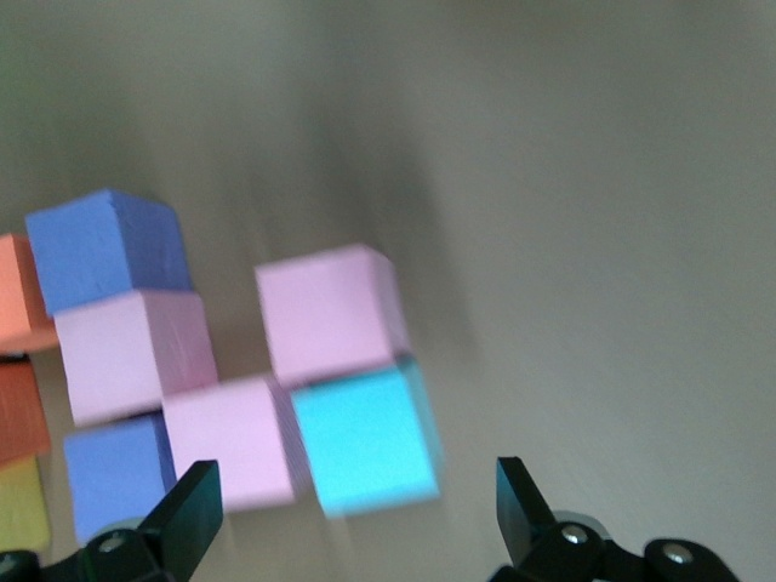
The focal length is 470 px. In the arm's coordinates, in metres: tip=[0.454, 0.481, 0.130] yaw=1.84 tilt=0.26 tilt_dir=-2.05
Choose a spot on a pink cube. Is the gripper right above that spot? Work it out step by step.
Pink cube: pixel (238, 423)
Spot straight below the gripper: (393, 423)
Error right in the image ≈ -0.085 m
Error up in the image ≈ -0.004 m
Image right, in the arm's axes = (cos(yaw), sin(yaw)) = (cos(1.84), sin(1.84)) = (-0.266, 0.964)
Image up, in the arm's axes = (-sin(yaw), cos(yaw)) = (-0.964, -0.266)
Move = error right * image right + error up * image up = -0.085 * (-0.266, 0.964) + (-0.004) * (-0.964, -0.266) = (0.026, -0.081) m
Goal = tip + move = (0.454, 0.481) + (0.026, -0.081) = (0.480, 0.400) m
Distance to move = sqrt(0.026^2 + (-0.081)^2) = 0.085 m
Lined up (within 0.02 m)? 0.085 >= 0.02, so no
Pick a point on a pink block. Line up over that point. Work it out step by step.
Pink block: pixel (136, 346)
Spot straight below the gripper: (393, 423)
Error right in the image ≈ -0.147 m
Error up in the image ≈ 0.038 m
Image right, in the arm's axes = (cos(yaw), sin(yaw)) = (cos(1.84), sin(1.84)) = (-0.266, 0.964)
Image up, in the arm's axes = (-sin(yaw), cos(yaw)) = (-0.964, -0.266)
Move = error right * image right + error up * image up = -0.147 * (-0.266, 0.964) + 0.038 * (-0.964, -0.266) = (0.002, -0.152) m
Goal = tip + move = (0.454, 0.481) + (0.002, -0.152) = (0.456, 0.329) m
Distance to move = sqrt(0.002^2 + (-0.152)^2) = 0.152 m
Lined up before the move (within 0.02 m)? 0.152 >= 0.02, so no
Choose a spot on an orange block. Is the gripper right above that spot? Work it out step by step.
Orange block: pixel (26, 324)
Spot straight below the gripper: (393, 423)
Error right in the image ≈ -0.218 m
Error up in the image ≈ 0.052 m
Image right, in the arm's axes = (cos(yaw), sin(yaw)) = (cos(1.84), sin(1.84)) = (-0.266, 0.964)
Image up, in the arm's axes = (-sin(yaw), cos(yaw)) = (-0.964, -0.266)
Move = error right * image right + error up * image up = -0.218 * (-0.266, 0.964) + 0.052 * (-0.964, -0.266) = (0.008, -0.224) m
Goal = tip + move = (0.454, 0.481) + (0.008, -0.224) = (0.462, 0.257) m
Distance to move = sqrt(0.008^2 + (-0.224)^2) = 0.224 m
Lined up (within 0.02 m)? 0.224 >= 0.02, so no
